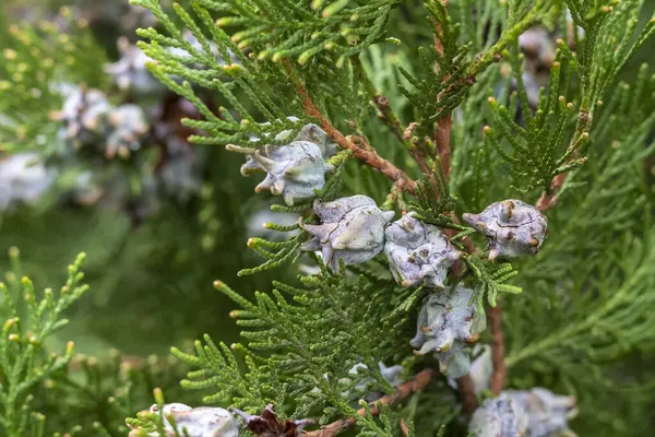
Depth to the immature cone near (285, 134), please. Report lengths in meters.

Approximately 0.21 m.

What's the camera depth reading for the sprig of evergreen near (300, 347) (meters)?

Approximately 0.22 m.

Need the immature cone near (285, 134)'s length. Report lengths in meters.

Looks like 0.02 m.

Tell me if the sprig of evergreen near (300, 347) would slide into a 0.073 m opening without touching the sides. Answer yes or no.

Yes

How far apart are the immature cone near (285, 134) and the sprig of evergreen near (300, 347) in real space, point to point (meters)?

Roughly 0.04 m.

